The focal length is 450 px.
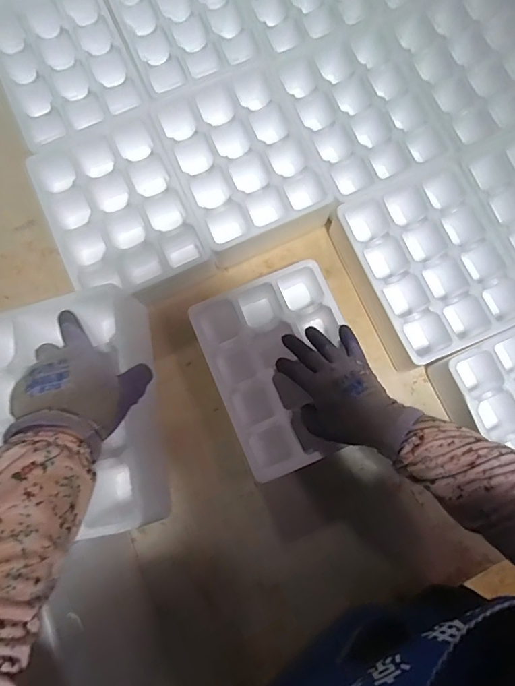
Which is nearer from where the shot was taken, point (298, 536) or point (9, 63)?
point (298, 536)

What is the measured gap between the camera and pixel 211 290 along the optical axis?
654mm

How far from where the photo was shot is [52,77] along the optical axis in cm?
67.4

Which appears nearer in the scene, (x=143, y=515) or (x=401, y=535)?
(x=143, y=515)

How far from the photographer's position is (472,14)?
2.368 feet

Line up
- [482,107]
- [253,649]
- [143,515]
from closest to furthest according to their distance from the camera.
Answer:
[143,515] < [253,649] < [482,107]

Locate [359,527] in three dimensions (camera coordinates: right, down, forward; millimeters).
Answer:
(140, 253, 611)

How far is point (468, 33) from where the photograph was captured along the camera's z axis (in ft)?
2.304

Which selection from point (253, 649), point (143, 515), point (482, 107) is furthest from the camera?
point (482, 107)

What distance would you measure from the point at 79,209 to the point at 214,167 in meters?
0.198

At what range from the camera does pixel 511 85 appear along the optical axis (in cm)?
67.7

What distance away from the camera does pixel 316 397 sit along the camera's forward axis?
0.521m

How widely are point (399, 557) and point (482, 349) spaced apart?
302 millimetres

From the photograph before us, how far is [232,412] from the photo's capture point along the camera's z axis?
1.881 ft

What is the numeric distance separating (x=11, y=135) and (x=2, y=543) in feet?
2.228

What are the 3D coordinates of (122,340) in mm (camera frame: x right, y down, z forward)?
(-137, -2, 452)

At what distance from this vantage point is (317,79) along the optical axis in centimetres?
68.3

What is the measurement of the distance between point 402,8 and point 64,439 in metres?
0.823

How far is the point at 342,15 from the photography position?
2.315 feet

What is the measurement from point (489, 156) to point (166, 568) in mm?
734

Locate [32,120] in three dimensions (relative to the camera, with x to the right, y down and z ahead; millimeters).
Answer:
(-329, -326, 654)

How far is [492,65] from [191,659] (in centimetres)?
95.2
